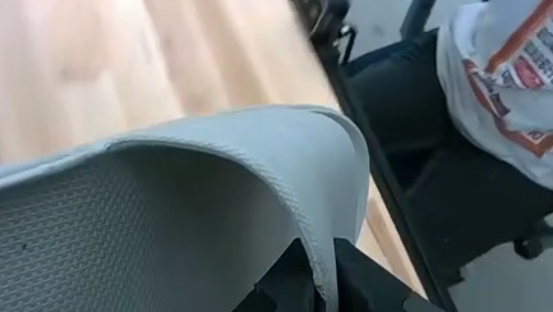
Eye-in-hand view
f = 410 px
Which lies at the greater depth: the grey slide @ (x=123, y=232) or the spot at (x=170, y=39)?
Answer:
It's the spot at (x=170, y=39).
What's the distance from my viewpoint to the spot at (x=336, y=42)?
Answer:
Roughly 16.1 in.
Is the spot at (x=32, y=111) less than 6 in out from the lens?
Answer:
No.
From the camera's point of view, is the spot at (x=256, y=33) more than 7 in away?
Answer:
Yes.
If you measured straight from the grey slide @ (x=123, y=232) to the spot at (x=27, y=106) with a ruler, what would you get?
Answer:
They're about 11.6 in apart.
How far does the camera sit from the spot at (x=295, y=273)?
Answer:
3.2 in, roughly.
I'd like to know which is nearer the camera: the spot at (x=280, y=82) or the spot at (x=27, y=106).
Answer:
Pretty sure it's the spot at (x=27, y=106).
